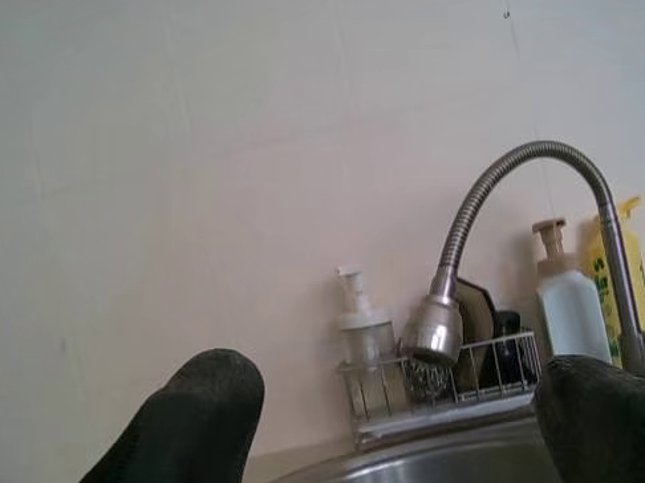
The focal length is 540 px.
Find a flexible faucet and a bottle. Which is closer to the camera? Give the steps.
Flexible faucet: at (431, 339), depth ≈ 35.7 cm
Bottle: at (570, 305), depth ≈ 53.5 cm
Compare the depths: 35.7 < 53.5
Answer: flexible faucet
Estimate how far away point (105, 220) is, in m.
0.62
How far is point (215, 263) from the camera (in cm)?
61.5
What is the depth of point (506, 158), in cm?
42.3
